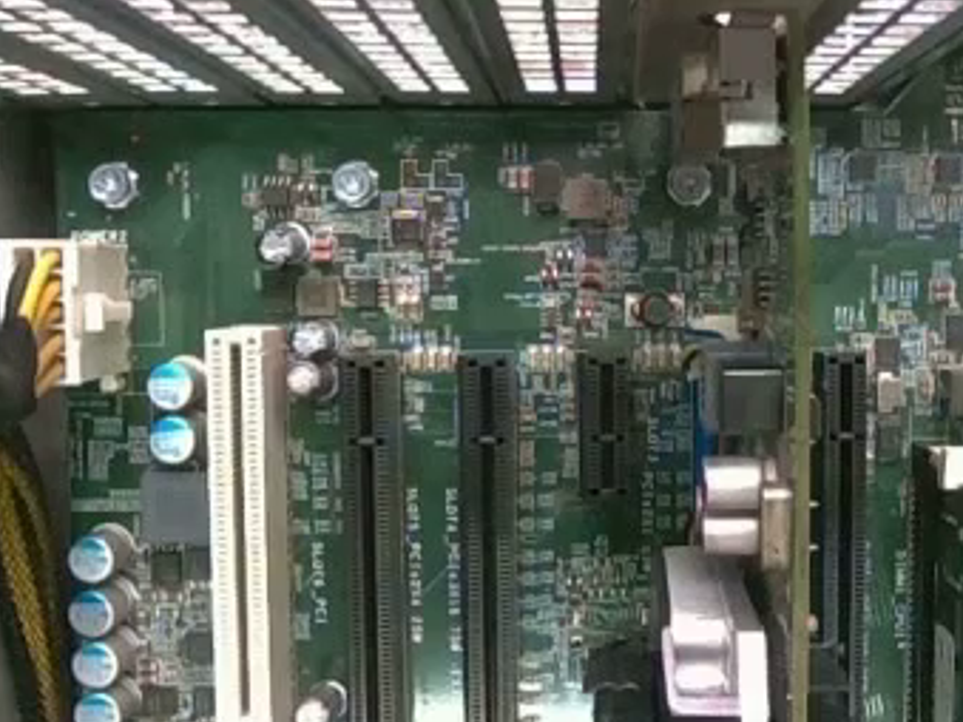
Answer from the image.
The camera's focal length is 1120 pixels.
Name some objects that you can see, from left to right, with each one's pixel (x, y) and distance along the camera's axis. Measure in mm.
1. blue capacitor: [95, 612]; 190 mm
2. blue capacitor: [98, 555]; 189 mm
3. blue capacitor: [100, 663]; 190 mm
4. blue capacitor: [171, 439]; 188 mm
5. blue capacitor: [174, 385]; 188 mm
6. black PCI slot: [603, 376]; 189 mm
7. black PCI slot: [839, 379]; 192 mm

